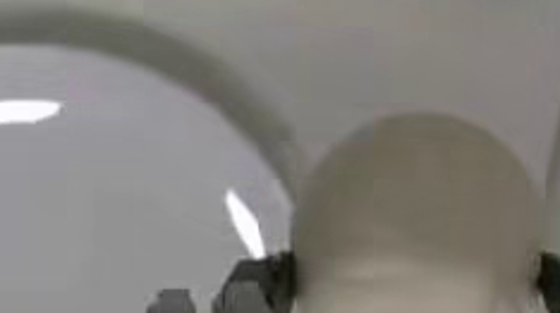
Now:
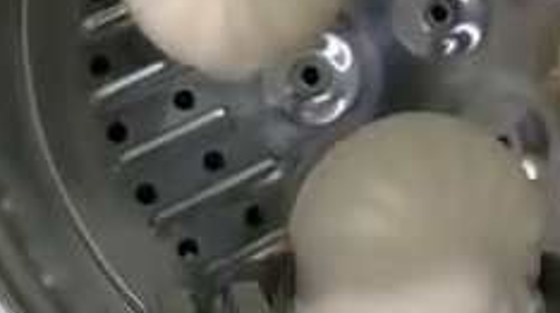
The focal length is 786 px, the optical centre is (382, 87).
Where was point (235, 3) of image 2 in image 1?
out of view
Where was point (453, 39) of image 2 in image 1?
out of view
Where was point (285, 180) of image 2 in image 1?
out of view
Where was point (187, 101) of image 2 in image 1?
out of view
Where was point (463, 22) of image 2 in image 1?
out of view
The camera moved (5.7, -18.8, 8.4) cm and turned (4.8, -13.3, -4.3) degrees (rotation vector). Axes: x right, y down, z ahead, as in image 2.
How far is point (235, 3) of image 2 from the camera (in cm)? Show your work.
Same point in image 1: out of view, so can't triangulate
Estimated depth ≈ 24.2 cm
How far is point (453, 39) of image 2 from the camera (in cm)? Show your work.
Same point in image 1: out of view, so can't triangulate
Estimated depth ≈ 28.3 cm
